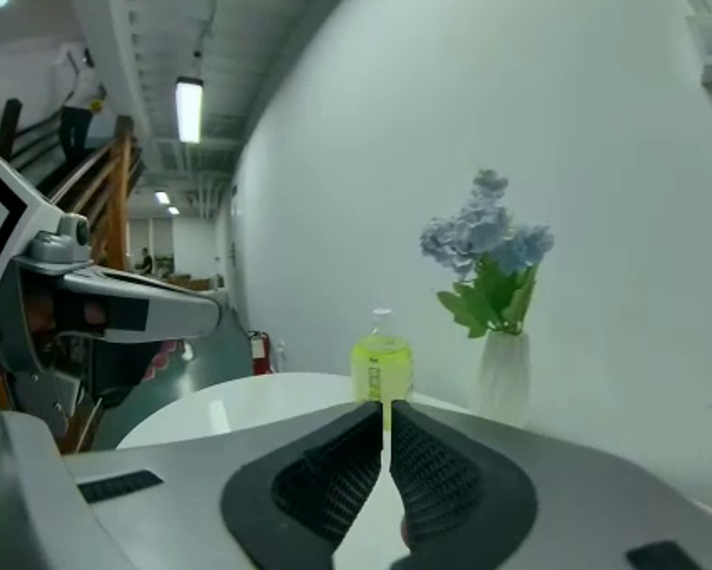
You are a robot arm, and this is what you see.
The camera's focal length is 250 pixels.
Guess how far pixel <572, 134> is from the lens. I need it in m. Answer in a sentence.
Along the camera's viewing axis, pixel <572, 134> is 0.254 m out.
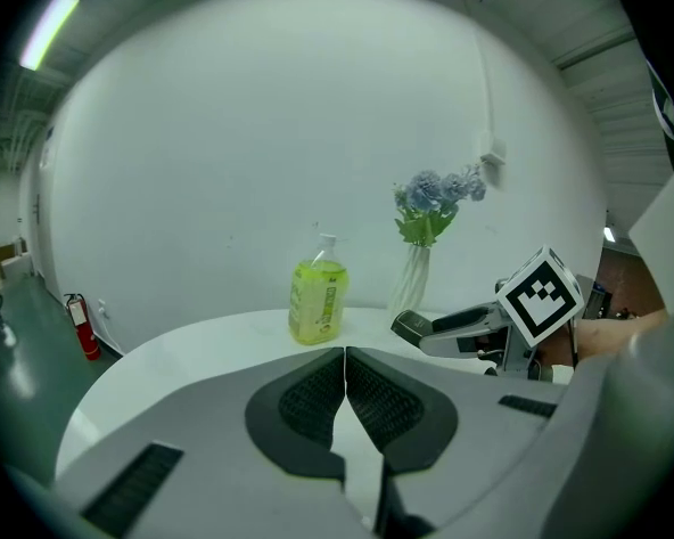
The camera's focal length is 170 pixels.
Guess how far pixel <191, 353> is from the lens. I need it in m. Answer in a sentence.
Along the camera's viewing axis, pixel <191, 353> is 0.225 m out.
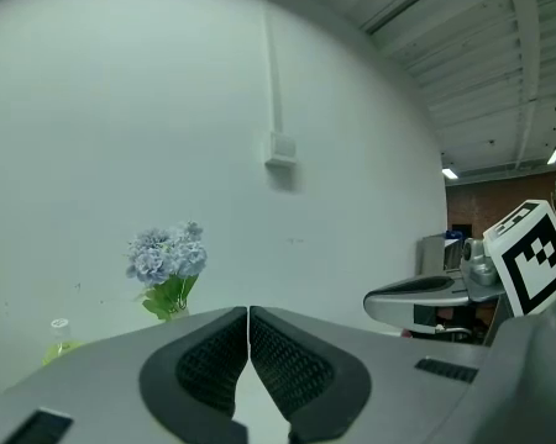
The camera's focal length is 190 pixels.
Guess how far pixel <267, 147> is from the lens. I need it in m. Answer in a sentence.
Along the camera's viewing axis, pixel <267, 147> is 0.514 m out.
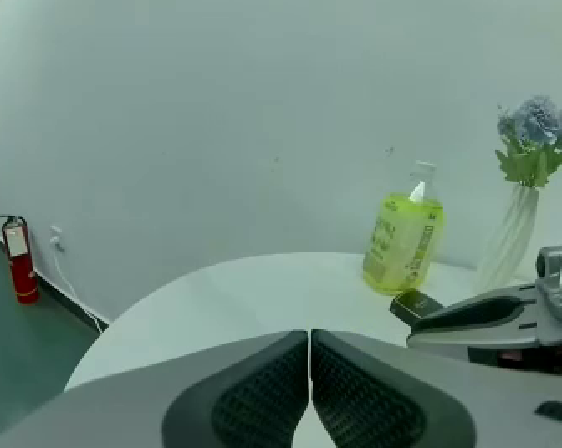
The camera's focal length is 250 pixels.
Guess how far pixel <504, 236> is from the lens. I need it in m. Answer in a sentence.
Along the camera's viewing axis, pixel <504, 236> is 0.331 m out.
